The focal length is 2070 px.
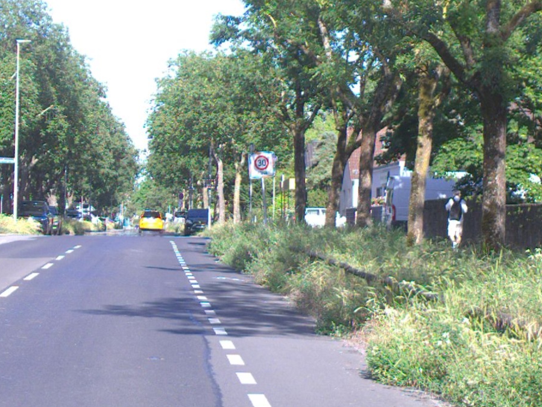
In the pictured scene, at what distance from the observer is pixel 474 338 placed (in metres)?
15.5

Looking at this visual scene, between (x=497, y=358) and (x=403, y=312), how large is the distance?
8.06 m

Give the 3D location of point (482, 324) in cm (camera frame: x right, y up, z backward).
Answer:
(159, -91, -1569)

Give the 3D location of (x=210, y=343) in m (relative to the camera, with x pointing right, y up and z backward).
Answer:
(-0.60, -1.38, -20.60)

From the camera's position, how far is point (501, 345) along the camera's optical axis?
1445 centimetres

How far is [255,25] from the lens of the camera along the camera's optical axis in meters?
58.8

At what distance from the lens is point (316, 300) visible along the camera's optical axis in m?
29.2

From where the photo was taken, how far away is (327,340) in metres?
21.9

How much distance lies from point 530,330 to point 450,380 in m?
2.66

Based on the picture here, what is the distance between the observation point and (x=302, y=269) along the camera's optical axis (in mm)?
34692

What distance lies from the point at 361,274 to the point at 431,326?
29.9 feet

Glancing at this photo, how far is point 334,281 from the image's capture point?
2873 cm

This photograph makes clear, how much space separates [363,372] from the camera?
1784 cm

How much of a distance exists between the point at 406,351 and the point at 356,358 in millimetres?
2226

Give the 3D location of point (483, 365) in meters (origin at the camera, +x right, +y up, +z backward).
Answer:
(1.51, -1.14, -14.80)

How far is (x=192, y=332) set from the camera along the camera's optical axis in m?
22.1

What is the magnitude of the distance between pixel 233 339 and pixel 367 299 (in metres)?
2.25
